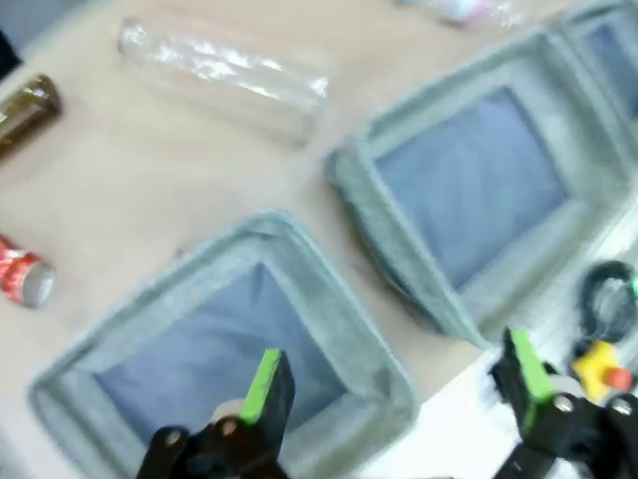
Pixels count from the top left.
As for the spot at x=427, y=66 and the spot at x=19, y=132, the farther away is the spot at x=427, y=66.
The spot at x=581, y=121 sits 361 mm from the camera.
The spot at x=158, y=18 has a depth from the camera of 369 mm.
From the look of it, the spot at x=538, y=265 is 374 mm from the camera.
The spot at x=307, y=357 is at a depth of 355 mm.
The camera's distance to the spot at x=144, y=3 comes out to 369 mm.
